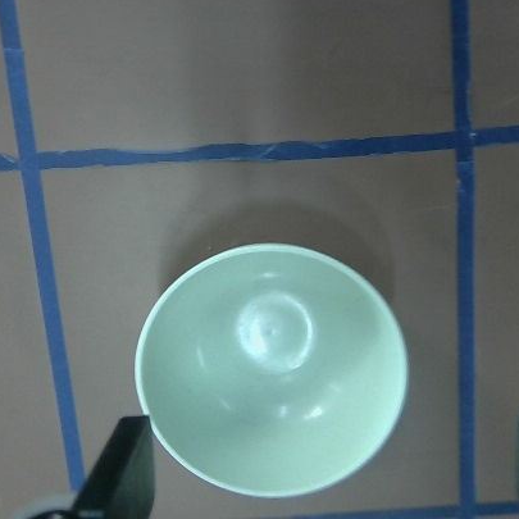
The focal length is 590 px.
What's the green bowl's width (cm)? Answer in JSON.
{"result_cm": 13.6}

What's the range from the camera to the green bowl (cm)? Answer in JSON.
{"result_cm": 34.0}

